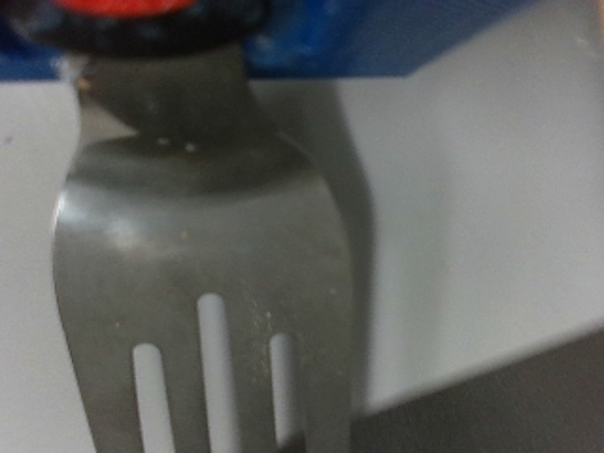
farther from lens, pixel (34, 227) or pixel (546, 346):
Pixel (546, 346).
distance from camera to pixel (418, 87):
9.4 cm.
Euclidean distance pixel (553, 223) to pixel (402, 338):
3.7 cm.
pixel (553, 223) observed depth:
11.0 cm.
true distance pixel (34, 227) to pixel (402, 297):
6.9 cm.
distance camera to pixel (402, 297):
11.5 cm.
